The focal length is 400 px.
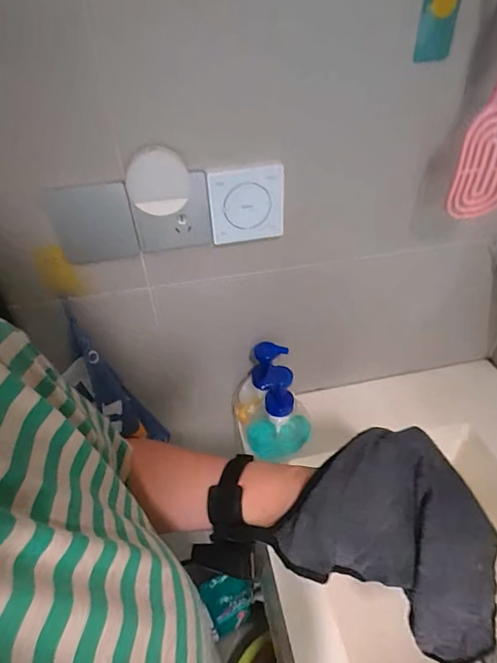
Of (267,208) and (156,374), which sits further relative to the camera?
(156,374)

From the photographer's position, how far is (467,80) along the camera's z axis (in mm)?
504

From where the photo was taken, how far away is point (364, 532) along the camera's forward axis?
15.40 inches

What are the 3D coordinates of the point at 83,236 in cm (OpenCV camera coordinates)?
(-19.8, -11.3, 47.7)

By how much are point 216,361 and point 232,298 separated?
0.438 ft

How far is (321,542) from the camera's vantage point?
0.362m

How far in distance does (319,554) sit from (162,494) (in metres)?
0.164

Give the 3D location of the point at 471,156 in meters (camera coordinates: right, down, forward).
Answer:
(0.240, -0.189, 0.434)

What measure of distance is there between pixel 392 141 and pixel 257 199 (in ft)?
0.910

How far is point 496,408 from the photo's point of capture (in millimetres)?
739

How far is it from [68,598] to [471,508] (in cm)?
33.7

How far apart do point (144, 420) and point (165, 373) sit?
3.80 inches

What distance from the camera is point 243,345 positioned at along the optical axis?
64.2cm

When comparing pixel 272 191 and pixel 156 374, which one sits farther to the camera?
pixel 156 374

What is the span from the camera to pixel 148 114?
37.8 centimetres

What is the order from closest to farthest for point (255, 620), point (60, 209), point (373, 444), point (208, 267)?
point (373, 444) → point (60, 209) → point (208, 267) → point (255, 620)

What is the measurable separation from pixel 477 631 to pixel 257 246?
45.6cm

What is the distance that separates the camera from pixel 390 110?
1.663 feet

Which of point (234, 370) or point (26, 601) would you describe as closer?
point (26, 601)

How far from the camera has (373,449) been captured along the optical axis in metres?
0.370

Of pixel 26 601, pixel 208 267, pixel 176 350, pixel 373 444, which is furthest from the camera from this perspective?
pixel 176 350

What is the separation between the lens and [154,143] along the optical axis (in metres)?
0.419

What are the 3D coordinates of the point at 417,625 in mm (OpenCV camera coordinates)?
(162, 283, 390)
